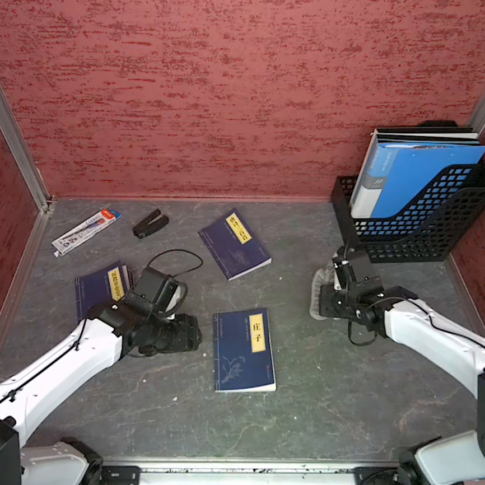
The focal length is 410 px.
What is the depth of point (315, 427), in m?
0.831
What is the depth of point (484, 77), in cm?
96.5
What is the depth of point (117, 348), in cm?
56.6
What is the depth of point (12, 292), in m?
1.086
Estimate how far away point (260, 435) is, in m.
0.822
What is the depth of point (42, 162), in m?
1.163
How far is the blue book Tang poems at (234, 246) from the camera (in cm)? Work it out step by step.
Actual size ≈ 12.9 cm
Endpoints: (214, 258), (254, 233)
Size in pixels = √((254 − 214)² + (258 − 233)²) = 47 px
Distance from the camera = focal length × actual size / size in pixels = 410 × 12.9 / 47 = 112.5 cm
